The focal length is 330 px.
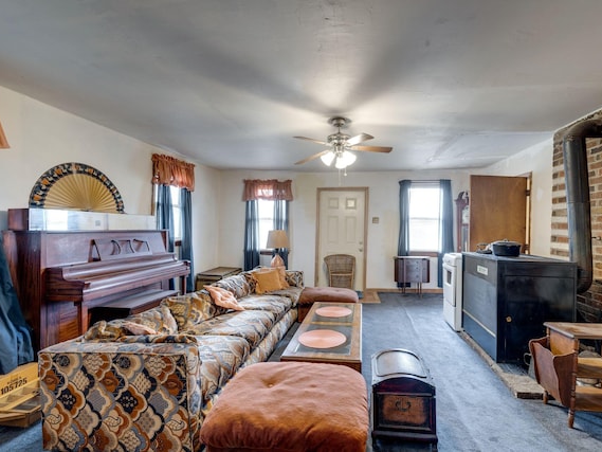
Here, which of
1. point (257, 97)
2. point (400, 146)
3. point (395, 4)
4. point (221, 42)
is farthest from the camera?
point (400, 146)

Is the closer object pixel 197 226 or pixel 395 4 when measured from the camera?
pixel 395 4

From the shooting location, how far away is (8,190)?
8.82 feet

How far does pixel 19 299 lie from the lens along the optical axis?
8.54ft

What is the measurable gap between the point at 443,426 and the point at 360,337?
29.8 inches

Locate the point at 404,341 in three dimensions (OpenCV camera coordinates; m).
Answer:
(1.14, 1.26, 3.62)

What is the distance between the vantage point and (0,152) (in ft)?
8.60

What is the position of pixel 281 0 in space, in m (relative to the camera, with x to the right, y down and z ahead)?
(-0.09, -1.03, 1.51)

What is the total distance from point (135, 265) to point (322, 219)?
372 centimetres

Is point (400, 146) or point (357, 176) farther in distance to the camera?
point (357, 176)

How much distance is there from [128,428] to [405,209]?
17.5 feet

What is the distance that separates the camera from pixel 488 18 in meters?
1.62

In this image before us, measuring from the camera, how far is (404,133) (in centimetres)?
371

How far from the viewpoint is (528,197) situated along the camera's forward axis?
4.16 m

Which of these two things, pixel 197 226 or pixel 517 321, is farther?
pixel 197 226

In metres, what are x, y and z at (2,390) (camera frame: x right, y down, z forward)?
(-2.03, 1.12, 2.28)

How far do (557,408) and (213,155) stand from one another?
15.5 ft

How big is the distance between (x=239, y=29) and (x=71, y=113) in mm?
2401

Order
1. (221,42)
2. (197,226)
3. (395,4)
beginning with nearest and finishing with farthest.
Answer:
1. (395,4)
2. (221,42)
3. (197,226)

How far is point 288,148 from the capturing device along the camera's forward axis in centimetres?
449

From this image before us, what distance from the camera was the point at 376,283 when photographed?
6226mm

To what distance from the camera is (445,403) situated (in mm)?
2400

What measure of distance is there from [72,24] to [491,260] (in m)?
3.54
